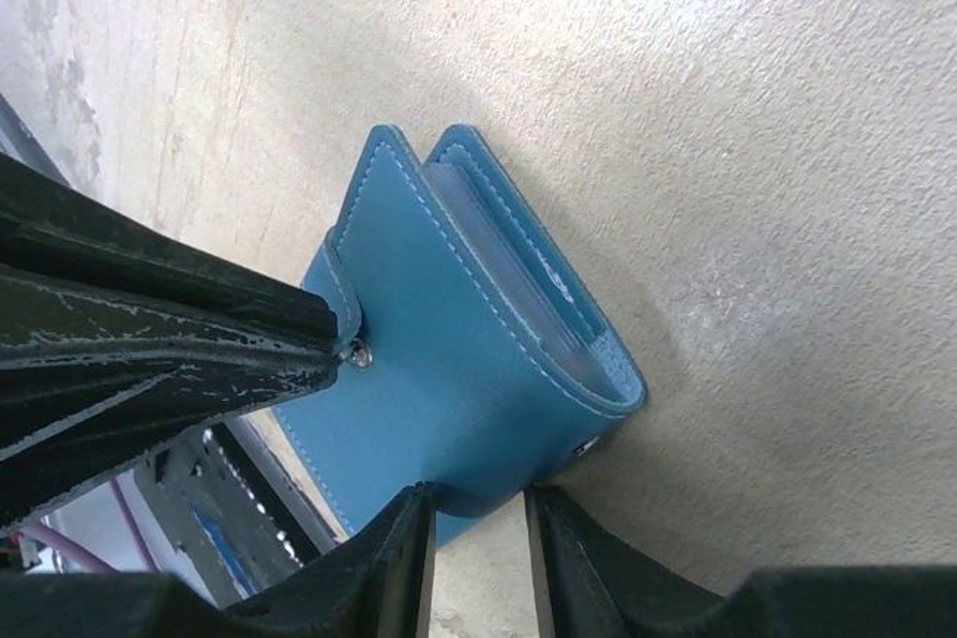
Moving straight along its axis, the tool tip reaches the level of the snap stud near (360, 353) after 0.031 m.
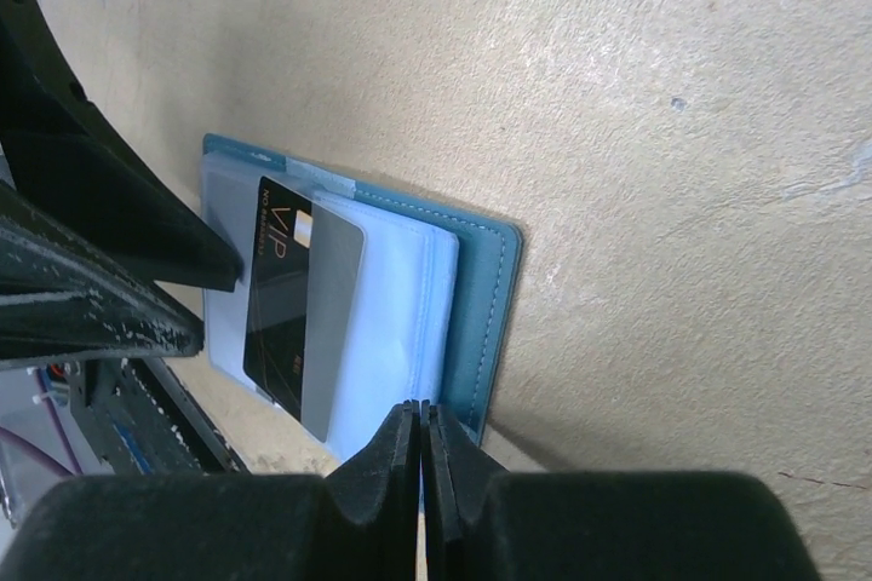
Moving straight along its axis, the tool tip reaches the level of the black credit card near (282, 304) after 0.058 m.
